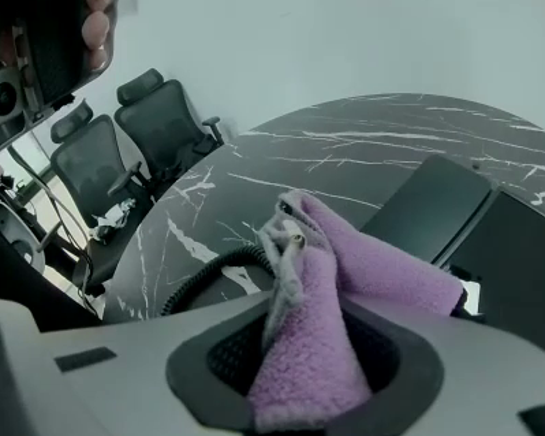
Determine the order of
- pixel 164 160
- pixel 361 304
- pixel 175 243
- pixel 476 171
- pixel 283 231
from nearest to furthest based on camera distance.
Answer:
pixel 361 304
pixel 283 231
pixel 476 171
pixel 175 243
pixel 164 160

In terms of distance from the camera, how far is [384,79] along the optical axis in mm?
507

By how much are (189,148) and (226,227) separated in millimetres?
1276

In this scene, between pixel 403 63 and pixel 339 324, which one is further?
pixel 403 63

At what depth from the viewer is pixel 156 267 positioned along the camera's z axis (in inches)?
11.20

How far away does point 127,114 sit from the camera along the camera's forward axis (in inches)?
46.95

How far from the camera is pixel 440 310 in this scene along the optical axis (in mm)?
78

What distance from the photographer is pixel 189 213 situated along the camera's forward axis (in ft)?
1.142

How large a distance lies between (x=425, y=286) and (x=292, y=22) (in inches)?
34.57

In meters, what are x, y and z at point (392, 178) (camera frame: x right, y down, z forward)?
(0.155, -0.049, 0.235)

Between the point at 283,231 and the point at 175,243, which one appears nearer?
the point at 283,231

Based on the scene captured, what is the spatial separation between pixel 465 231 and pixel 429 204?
2.5 centimetres

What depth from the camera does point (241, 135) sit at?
0.531m

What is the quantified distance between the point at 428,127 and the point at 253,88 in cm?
87.6

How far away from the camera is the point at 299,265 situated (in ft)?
0.300

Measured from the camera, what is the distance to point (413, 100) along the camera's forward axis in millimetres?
364

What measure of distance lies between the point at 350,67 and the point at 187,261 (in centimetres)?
72.8

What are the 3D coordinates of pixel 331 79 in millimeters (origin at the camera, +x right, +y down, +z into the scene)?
(203, -502, 629)

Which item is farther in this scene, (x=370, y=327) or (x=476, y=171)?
(x=476, y=171)

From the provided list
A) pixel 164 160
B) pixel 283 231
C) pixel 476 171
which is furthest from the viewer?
pixel 164 160

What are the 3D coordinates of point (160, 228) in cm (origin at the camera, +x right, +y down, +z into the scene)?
(-19.5, 2.2, 34.9)

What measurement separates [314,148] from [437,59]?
1.611 ft

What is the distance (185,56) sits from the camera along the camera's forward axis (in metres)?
1.052
